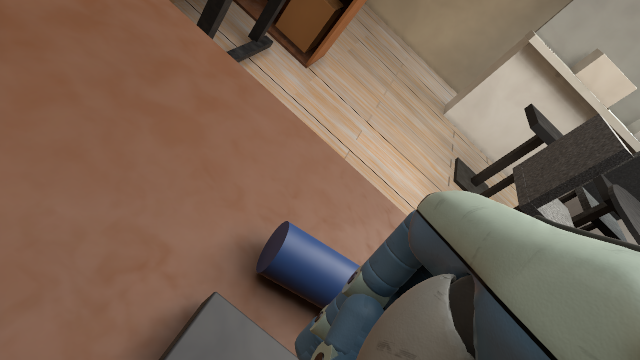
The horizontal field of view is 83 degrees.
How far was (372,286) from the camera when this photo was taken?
0.403ft

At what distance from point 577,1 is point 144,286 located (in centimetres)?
360.5

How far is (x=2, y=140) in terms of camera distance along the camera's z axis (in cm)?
24.5

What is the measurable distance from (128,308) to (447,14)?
4.328 meters

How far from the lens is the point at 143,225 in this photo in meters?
0.269

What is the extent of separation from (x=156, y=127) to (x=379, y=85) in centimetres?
276.8

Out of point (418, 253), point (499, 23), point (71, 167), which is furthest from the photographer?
point (499, 23)

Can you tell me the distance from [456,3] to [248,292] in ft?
13.956

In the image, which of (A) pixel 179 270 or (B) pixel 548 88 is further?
(B) pixel 548 88

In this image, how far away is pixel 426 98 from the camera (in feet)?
11.336

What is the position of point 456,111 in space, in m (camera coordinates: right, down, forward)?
(1.281, -0.643, 3.408)

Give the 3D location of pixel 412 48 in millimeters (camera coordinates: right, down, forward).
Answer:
(1057, -1503, 4150)

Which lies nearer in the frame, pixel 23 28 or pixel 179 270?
pixel 179 270

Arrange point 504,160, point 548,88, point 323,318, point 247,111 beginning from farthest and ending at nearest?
1. point 548,88
2. point 504,160
3. point 247,111
4. point 323,318

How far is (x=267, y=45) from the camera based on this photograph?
2094 mm

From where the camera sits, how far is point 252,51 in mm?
1948

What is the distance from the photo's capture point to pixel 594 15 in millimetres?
2803

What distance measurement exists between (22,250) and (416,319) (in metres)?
0.244

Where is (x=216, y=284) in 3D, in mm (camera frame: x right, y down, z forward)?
(-79, 80, 277)

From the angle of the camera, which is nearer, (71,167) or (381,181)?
(71,167)

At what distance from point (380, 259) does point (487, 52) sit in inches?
174.00

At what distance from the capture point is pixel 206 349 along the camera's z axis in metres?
0.223

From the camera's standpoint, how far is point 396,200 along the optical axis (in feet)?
6.808
